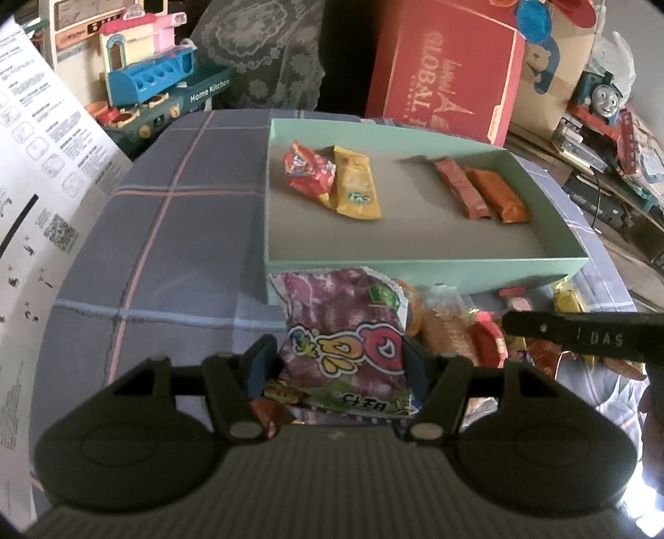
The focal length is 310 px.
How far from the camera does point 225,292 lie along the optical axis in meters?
0.260

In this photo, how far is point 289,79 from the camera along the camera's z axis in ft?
2.746

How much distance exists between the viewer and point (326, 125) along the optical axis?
0.377m

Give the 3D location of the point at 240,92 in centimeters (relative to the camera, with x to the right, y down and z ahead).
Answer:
(-32.3, -59.7, 90.9)

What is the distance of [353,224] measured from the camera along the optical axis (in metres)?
0.333

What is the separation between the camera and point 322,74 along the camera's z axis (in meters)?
0.797

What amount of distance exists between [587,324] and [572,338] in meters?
0.012

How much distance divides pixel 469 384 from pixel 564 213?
55.4 centimetres

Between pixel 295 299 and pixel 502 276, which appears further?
pixel 502 276

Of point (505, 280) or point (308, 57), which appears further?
point (308, 57)

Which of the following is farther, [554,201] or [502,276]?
[554,201]

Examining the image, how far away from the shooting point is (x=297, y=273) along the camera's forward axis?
0.159m

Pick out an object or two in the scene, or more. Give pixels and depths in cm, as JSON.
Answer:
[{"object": "purple snack bag", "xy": [345, 332], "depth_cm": 14.0}]

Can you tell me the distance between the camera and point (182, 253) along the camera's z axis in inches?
10.92

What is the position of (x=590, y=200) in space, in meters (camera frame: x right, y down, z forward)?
(0.918, -0.231, 0.805)

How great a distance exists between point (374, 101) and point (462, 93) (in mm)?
205

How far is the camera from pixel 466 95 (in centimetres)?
57.4

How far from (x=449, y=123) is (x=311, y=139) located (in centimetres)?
39.9
